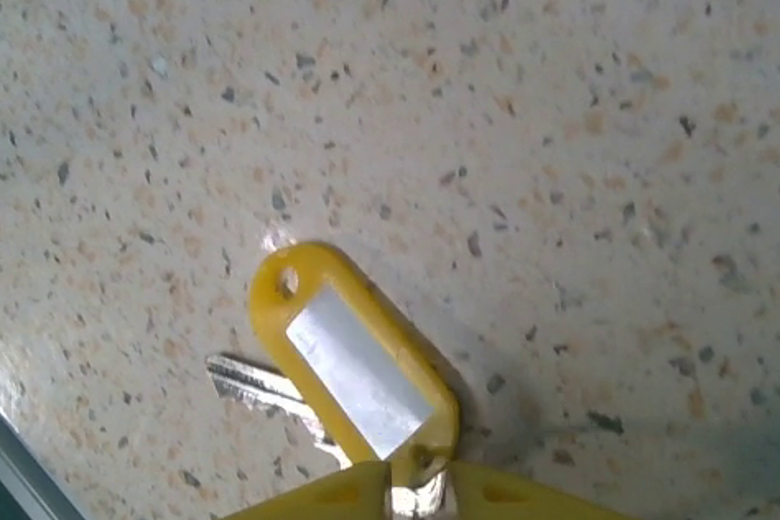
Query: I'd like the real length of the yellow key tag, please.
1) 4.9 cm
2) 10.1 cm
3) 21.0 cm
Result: 1
